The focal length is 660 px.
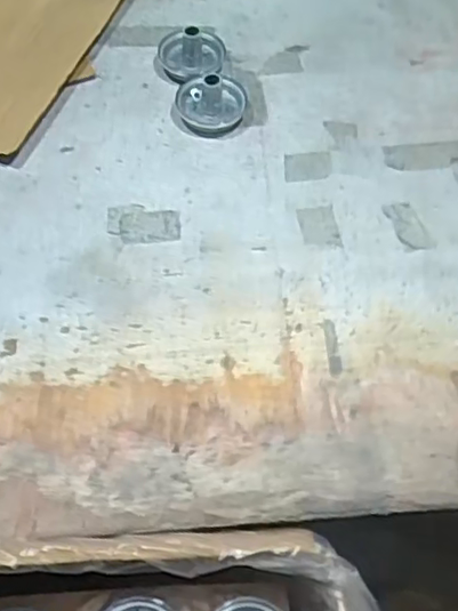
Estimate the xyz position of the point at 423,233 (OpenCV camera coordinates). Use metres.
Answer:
(0.240, -0.089, 0.820)

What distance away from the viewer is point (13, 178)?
844mm

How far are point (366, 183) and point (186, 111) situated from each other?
10.29 inches

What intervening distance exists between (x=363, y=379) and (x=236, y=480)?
172mm

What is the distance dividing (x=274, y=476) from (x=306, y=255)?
0.267 m

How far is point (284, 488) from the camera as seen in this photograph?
65.5 centimetres

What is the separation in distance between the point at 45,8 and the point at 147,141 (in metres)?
0.400

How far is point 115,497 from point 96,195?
37.4 centimetres

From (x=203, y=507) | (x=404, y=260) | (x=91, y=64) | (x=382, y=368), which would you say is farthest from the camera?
(x=91, y=64)

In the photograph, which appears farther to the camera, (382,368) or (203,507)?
(382,368)

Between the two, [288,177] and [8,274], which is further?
[288,177]

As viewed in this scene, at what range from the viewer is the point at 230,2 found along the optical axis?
1045 mm

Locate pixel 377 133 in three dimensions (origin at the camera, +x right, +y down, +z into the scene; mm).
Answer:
(205, -238, 905)

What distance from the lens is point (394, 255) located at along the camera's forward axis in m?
0.800

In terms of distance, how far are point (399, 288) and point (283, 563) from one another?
0.338 m

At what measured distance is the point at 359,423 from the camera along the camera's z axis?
27.13 inches

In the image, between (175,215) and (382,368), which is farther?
(175,215)

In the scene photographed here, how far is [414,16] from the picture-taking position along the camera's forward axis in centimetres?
109.9

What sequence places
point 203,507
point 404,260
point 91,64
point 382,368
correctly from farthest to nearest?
point 91,64 → point 404,260 → point 382,368 → point 203,507

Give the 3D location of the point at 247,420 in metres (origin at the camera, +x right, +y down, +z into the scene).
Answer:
(0.019, 0.117, 0.687)

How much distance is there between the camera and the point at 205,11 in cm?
103.6

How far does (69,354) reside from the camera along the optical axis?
0.717 meters

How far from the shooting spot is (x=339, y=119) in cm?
90.9
